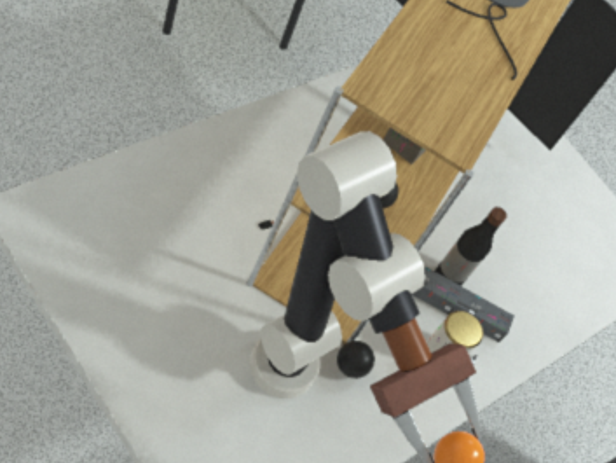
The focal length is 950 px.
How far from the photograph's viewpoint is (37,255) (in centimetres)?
162.8

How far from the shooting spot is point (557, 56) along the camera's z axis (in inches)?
73.23

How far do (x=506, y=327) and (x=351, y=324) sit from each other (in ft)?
0.98

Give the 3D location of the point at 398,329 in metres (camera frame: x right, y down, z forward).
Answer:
(0.123, 0.132, 1.285)

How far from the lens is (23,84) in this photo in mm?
2805

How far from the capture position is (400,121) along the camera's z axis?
4.226 ft

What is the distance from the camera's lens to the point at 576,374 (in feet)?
9.18

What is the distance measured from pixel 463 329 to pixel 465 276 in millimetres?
155

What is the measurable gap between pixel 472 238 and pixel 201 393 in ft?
1.81

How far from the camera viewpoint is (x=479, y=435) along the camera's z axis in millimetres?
1326

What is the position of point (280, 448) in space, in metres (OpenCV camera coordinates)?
(-0.046, 0.356, 1.559)

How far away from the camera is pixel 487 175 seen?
2021 mm

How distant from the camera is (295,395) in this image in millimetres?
1606

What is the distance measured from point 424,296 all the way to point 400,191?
29.2 cm

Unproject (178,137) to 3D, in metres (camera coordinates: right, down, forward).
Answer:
(-0.245, -0.179, 1.846)

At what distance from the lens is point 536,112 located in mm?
1961
